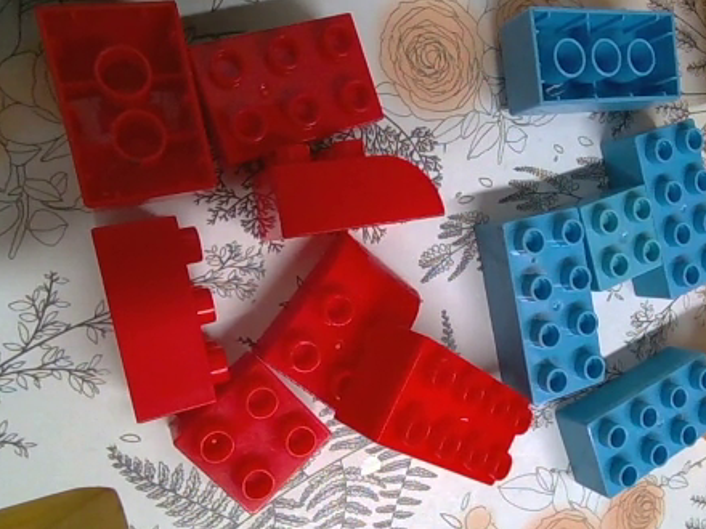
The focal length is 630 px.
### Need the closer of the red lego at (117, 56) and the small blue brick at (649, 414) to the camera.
red lego

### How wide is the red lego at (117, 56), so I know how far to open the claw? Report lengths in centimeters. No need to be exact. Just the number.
3

